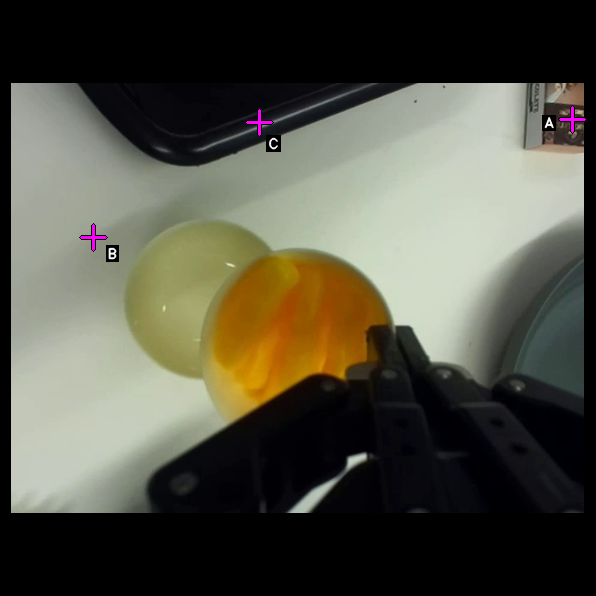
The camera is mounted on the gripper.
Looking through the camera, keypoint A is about 12 inches away.
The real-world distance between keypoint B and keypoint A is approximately 13 inches.
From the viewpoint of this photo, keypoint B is 10 inches away.
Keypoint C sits 9 inches from the camera.
